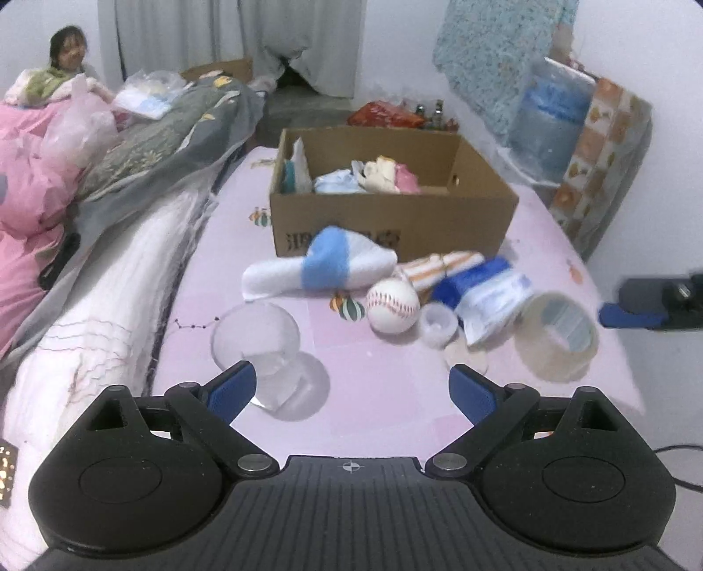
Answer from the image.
(1) How far from the camera would you say pixel (177, 168) is?
1. 708 millimeters 2. 263 millimeters 3. 431 millimeters
Solution: 3.
(2) Can you tell how far pixel (510, 79) is from the camera?
1. 304 millimeters 2. 588 millimeters 3. 2201 millimeters 4. 1138 millimeters
Solution: 4.
(3) Could you estimate how far pixel (95, 186) is from the camera?
1. 112 millimeters 2. 57 millimeters 3. 222 millimeters 4. 440 millimeters
Solution: 4.
(4) How much farther off is pixel (219, 458) than pixel (183, 536)?
1. 12 millimeters 2. 24 millimeters
Solution: 2.
(5) Find the distance between pixel (465, 319) and the camera.
1. 340 millimeters 2. 745 millimeters
Solution: 1.
(6) What's the depth of pixel (233, 243) in this frame?
1. 1185 millimeters 2. 1954 millimeters 3. 719 millimeters 4. 436 millimeters
Solution: 4.
(7) What distance is there between pixel (177, 168) and pixel (219, 458)?
1. 496 millimeters 2. 957 millimeters
Solution: 1.
